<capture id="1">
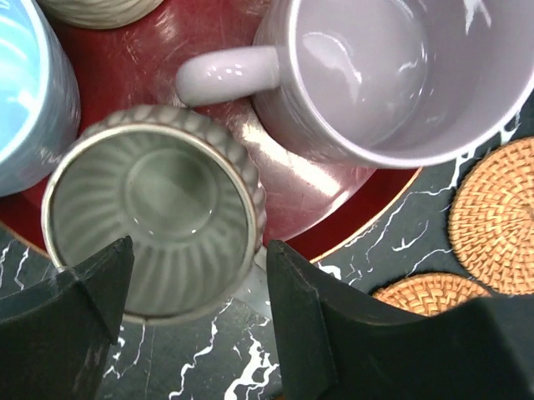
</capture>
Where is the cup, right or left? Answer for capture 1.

right

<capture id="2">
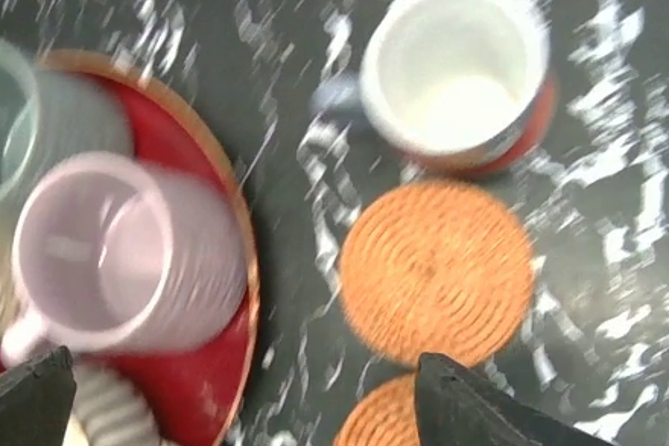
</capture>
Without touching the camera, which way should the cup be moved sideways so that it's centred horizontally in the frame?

right

